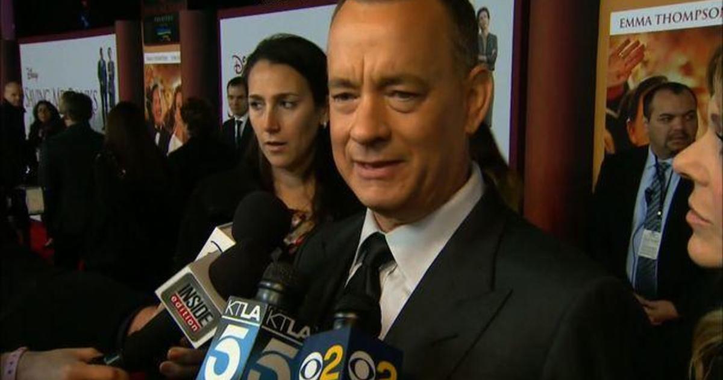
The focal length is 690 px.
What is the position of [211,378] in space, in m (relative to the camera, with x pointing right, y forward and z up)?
(-0.17, 0.78, -0.21)

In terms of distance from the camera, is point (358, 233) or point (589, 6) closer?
point (358, 233)

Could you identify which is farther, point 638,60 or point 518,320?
point 638,60

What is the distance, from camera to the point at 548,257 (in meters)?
0.88

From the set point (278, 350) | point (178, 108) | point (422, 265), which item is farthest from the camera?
point (178, 108)

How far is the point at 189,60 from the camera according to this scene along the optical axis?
103 inches

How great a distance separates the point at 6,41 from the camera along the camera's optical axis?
3750 mm

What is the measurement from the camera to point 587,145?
1612mm

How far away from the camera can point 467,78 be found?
0.94 meters

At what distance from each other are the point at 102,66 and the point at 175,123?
62 centimetres

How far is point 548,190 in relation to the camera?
5.57ft

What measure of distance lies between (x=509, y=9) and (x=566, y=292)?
1048mm

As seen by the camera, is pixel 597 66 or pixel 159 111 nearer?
pixel 597 66

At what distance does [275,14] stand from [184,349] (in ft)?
4.55

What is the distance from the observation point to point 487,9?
1724 millimetres

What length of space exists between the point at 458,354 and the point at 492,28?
108 cm

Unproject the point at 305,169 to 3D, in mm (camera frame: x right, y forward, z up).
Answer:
(-145, 1790, 54)

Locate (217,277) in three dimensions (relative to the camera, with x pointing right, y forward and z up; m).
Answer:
(-0.22, 1.04, -0.13)

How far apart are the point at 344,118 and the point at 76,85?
297 cm

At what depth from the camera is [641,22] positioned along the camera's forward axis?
1459 mm

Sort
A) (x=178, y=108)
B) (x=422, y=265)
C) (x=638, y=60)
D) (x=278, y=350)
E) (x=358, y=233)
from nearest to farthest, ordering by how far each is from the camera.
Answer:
(x=278, y=350) → (x=422, y=265) → (x=358, y=233) → (x=638, y=60) → (x=178, y=108)

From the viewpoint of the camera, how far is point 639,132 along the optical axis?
1493 millimetres

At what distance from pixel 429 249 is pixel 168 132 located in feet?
6.84
